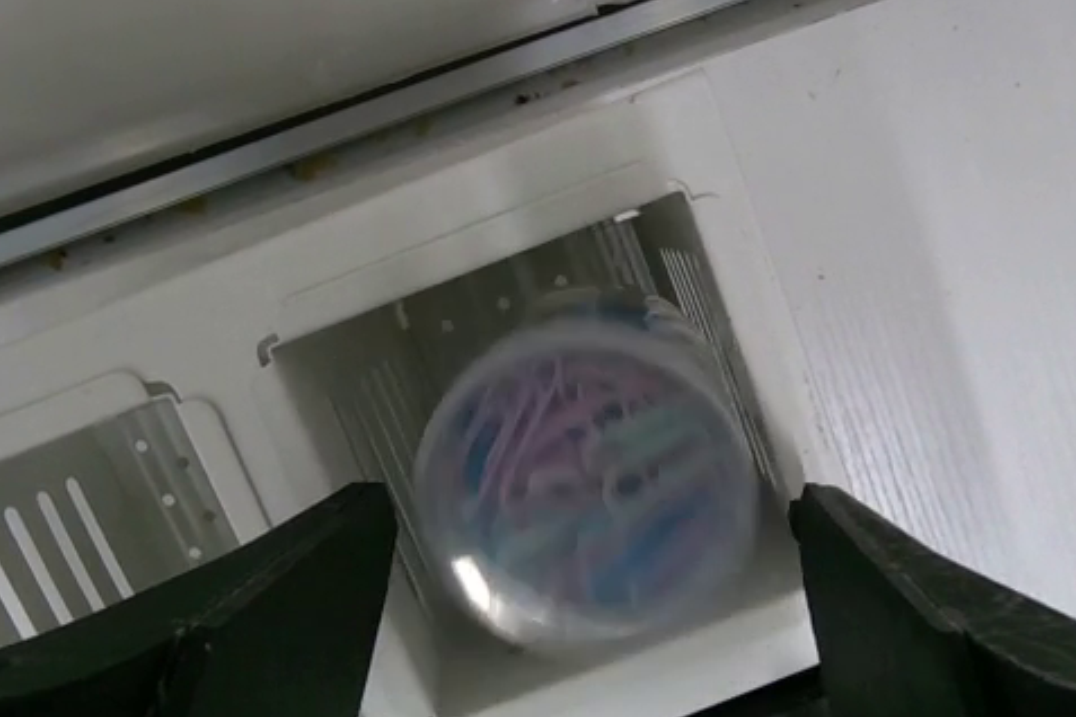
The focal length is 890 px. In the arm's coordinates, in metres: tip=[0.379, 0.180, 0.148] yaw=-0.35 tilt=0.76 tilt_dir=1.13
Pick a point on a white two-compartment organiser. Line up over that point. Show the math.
White two-compartment organiser: pixel (143, 397)
Where the gripper would land: (594, 500)
Error right in the image ≈ -0.075 m
Error up in the image ≈ 0.018 m
Image right, in the arm's axes = (cos(yaw), sin(yaw)) = (cos(-0.35), sin(-0.35)) = (0.939, -0.343)
Image up, in the arm's axes = (-sin(yaw), cos(yaw)) = (0.343, 0.939)
Move = error right × image right + error up × image up = -0.075 × (0.939, -0.343) + 0.018 × (0.343, 0.939) = (-0.064, 0.043) m
New position = tip + move = (0.379, 0.180) + (-0.064, 0.043) = (0.315, 0.223) m
Length of the move = √((-0.064)² + 0.043²) = 0.077 m
Lined up to begin with (within 0.02 m)? 0.077 ≥ 0.02, so no
